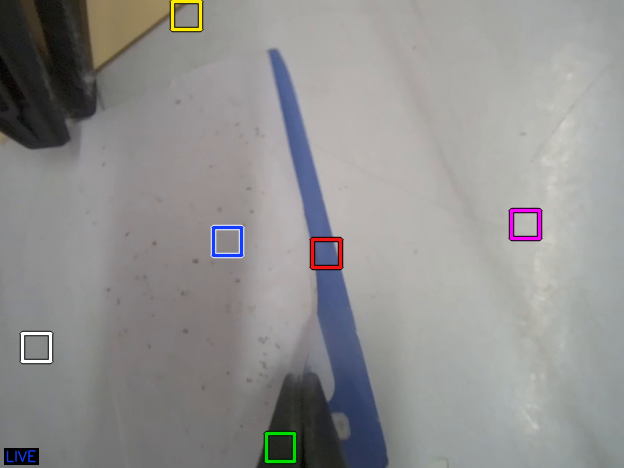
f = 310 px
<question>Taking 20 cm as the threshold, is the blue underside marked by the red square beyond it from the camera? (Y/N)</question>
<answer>N</answer>
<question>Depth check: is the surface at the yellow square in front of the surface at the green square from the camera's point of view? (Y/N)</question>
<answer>N</answer>
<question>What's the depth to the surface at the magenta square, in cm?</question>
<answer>8.9 cm</answer>
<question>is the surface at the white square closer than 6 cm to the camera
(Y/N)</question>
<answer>N</answer>
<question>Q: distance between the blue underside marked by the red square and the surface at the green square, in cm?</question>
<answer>4.8 cm</answer>
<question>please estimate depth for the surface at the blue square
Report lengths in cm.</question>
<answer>10.4 cm</answer>
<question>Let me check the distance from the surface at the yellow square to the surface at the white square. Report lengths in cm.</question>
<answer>12.8 cm</answer>
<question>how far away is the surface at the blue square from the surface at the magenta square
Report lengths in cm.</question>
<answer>8.9 cm</answer>
